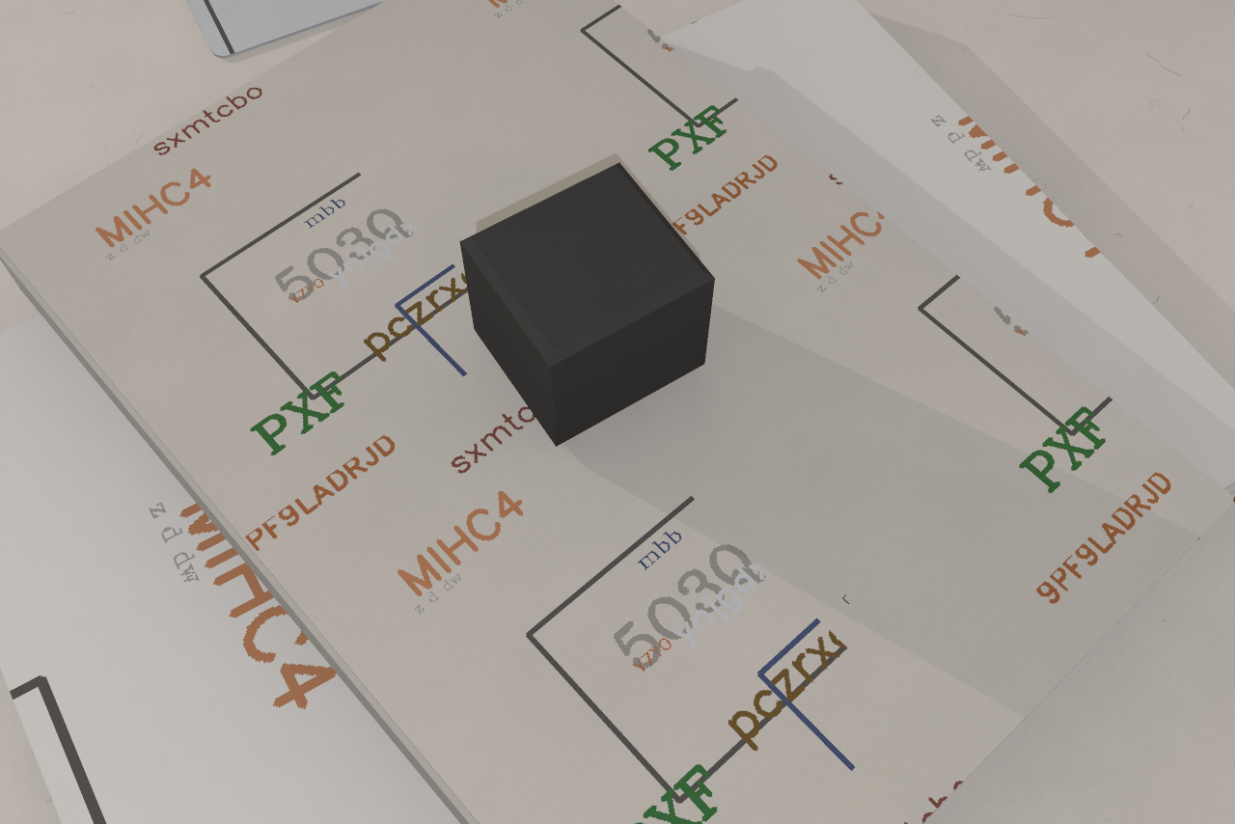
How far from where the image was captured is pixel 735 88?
28.6cm

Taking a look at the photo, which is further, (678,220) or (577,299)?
(678,220)

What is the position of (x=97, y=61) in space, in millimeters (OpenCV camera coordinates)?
(-119, -80, 303)

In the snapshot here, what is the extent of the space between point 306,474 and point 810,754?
9.4 centimetres

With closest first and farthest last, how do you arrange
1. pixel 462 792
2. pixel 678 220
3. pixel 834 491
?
1. pixel 462 792
2. pixel 834 491
3. pixel 678 220

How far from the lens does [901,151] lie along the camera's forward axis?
0.28 meters

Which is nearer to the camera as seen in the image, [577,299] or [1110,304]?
[577,299]

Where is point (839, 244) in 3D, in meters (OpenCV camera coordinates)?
(0.041, -0.031, 0.245)

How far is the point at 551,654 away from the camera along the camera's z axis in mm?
206

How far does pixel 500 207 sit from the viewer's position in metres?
0.25

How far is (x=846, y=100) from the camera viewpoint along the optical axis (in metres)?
0.28

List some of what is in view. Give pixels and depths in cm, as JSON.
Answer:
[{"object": "block", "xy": [589, 301], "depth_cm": 20.4}]

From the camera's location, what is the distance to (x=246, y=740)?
0.22m

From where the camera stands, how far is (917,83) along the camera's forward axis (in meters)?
0.29

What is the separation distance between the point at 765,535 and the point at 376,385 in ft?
0.24

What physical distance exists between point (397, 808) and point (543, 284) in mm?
86

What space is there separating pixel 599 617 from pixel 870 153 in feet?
0.41

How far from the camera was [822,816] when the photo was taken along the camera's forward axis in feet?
0.64
